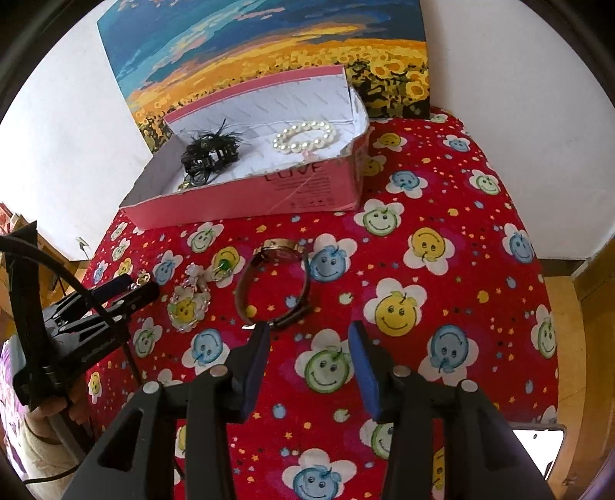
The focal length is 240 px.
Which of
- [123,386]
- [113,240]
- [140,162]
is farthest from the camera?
[140,162]

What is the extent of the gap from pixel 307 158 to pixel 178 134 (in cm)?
23.5

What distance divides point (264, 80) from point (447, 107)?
277 millimetres

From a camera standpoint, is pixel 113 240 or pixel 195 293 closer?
pixel 195 293

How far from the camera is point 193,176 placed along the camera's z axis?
0.839 feet

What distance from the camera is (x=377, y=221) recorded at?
17.3cm

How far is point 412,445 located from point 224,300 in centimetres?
15.7

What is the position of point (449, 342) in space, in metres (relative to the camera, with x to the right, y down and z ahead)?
(0.085, 0.045, 0.118)

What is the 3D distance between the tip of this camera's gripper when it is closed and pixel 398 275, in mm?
69

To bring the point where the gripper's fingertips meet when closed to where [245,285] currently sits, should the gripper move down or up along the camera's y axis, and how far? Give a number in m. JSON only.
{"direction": "up", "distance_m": 0.022}

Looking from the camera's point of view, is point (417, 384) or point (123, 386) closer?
point (417, 384)

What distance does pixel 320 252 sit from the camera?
0.565 feet

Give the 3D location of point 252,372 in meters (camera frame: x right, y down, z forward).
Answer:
(-0.021, 0.039, 0.080)

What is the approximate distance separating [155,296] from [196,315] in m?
0.06

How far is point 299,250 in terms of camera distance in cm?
16.0

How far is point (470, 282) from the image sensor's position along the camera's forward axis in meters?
0.13

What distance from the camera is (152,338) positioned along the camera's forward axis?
0.545ft

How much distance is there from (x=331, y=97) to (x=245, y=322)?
263mm

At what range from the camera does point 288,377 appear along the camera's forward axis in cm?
13.1

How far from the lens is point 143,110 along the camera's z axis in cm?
27.5

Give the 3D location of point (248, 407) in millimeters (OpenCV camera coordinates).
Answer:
(-21, 48, 69)

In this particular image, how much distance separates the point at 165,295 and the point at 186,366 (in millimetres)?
77

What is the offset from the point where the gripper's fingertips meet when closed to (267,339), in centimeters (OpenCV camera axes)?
(-2.0, -0.3, -2.3)

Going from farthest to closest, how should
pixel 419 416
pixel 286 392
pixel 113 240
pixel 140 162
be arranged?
pixel 140 162, pixel 113 240, pixel 286 392, pixel 419 416

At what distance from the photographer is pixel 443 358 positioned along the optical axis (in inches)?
4.50

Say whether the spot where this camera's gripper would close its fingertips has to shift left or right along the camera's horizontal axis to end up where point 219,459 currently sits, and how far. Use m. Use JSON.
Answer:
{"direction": "left", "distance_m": 0.023}

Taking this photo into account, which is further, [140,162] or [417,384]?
[140,162]
